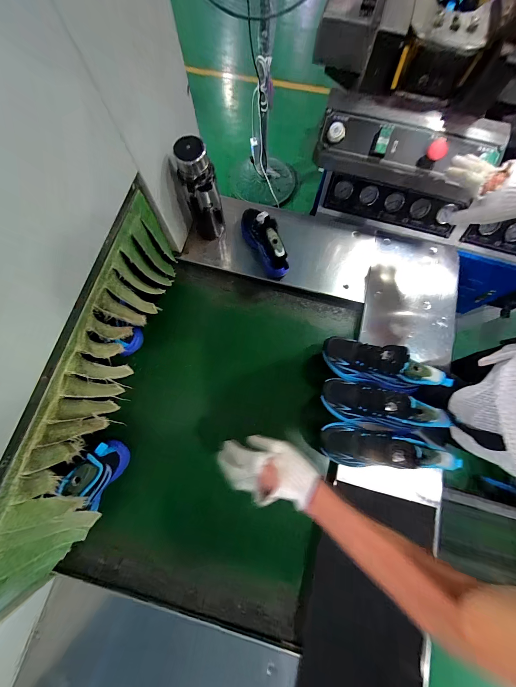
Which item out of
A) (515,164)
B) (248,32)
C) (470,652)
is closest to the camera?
(470,652)

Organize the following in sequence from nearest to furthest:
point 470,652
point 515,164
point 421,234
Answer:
point 470,652, point 515,164, point 421,234

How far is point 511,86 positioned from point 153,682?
143.4cm

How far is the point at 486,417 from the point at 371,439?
0.639 feet

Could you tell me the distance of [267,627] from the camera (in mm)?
523

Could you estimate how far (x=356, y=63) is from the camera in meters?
0.616

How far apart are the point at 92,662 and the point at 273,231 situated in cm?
102.8

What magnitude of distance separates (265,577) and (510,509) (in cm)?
99.2

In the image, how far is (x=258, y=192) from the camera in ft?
5.176

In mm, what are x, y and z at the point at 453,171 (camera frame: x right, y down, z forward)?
(393, -346, 505)

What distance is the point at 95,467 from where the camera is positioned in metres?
0.504

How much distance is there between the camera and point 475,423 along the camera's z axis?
46.0cm

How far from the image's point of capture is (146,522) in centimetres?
59.0

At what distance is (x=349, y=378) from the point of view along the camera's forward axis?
606mm

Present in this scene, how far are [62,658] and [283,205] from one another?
75.90 inches

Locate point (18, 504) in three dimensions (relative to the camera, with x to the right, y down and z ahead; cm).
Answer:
(-38.0, 25.6, 40.0)

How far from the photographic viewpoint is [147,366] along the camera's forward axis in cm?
65.4

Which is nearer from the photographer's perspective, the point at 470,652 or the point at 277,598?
the point at 470,652

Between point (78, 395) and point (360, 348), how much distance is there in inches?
23.27

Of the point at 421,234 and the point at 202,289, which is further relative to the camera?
the point at 421,234

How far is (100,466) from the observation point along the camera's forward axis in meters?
0.508

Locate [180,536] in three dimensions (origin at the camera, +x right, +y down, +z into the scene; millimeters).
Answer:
(-179, 450, 586)

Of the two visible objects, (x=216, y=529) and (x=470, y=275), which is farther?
(x=470, y=275)
